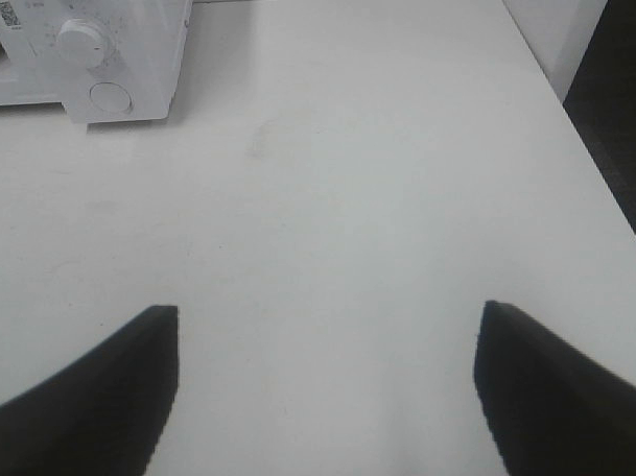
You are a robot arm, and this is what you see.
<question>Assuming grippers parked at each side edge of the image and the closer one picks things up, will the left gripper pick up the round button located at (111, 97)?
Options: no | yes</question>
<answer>yes</answer>
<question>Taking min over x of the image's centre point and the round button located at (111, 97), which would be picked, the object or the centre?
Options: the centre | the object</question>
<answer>the object</answer>
